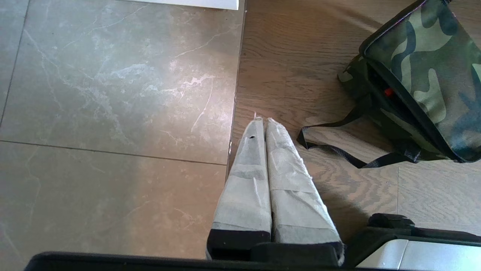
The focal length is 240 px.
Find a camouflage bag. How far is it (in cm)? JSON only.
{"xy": [410, 79], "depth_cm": 46.8}
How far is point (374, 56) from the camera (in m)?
0.486
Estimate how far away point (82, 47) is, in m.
0.648
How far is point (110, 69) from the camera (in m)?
0.641
